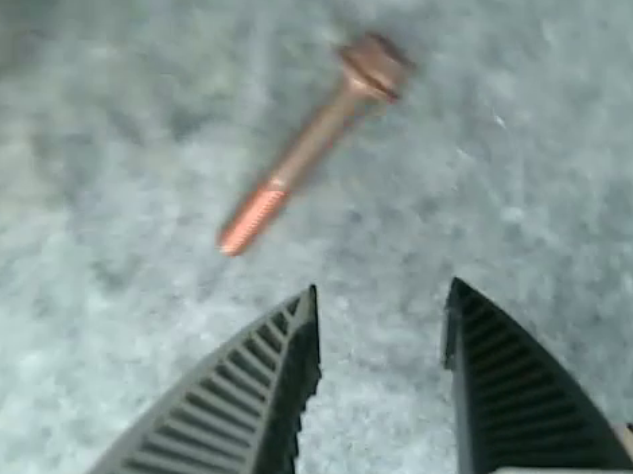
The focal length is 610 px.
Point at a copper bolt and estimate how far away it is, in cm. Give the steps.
Location: (313, 140)
Endpoints: (269, 224), (390, 42)
Span in the image = sqrt((390 - 269)^2 + (224 - 42)^2) = 219 px
Actual span: about 6.1 cm
Depth = focal length * actual span / span in the image = 610 * 6.1 / 219 = 17.0 cm
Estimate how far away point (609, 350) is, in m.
0.18
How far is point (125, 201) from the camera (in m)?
0.18
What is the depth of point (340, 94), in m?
0.16
